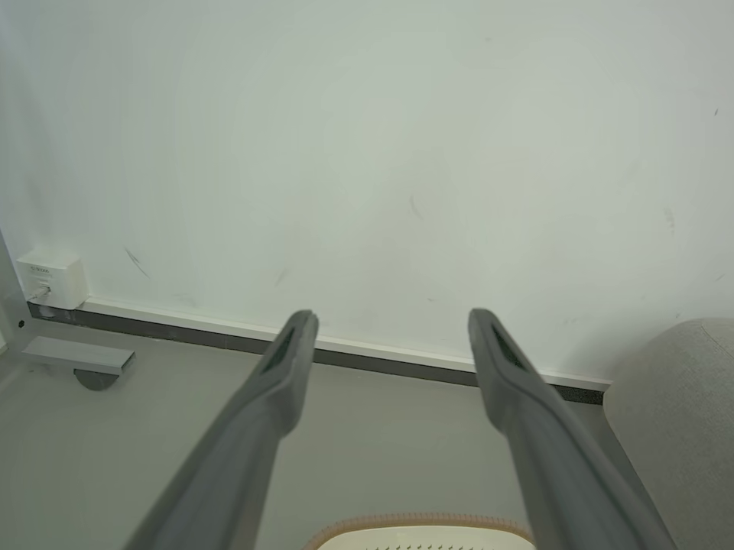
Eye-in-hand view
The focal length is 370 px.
Say the depth of the wall box at pixel (52, 278). The wall box at pixel (52, 278) sits about 66.3 centimetres away.
For the spot at (221, 70) and the spot at (517, 323), whose distance to the camera is larger? The spot at (517, 323) lies farther out.
Tell me the distance between the camera and the spot at (171, 160). Approximately 60.0 centimetres.
